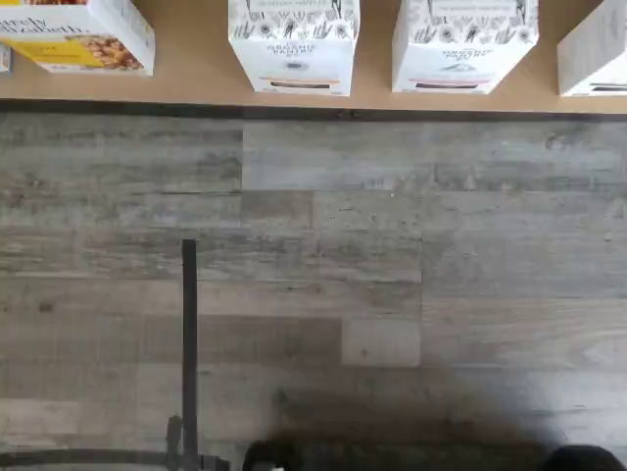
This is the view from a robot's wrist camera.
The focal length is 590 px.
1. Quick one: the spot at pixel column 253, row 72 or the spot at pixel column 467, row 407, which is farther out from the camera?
The spot at pixel column 467, row 407
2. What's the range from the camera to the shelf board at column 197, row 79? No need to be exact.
Approx. 74 cm
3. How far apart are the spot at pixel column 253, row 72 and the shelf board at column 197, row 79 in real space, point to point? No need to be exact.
Approx. 12 cm
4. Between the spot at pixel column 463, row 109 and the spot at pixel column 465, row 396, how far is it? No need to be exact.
Approx. 37 cm
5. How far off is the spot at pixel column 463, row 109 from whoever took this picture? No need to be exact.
Approx. 74 cm
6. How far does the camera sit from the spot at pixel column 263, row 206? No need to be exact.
Approx. 81 cm
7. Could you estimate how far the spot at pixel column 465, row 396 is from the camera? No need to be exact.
Approx. 79 cm
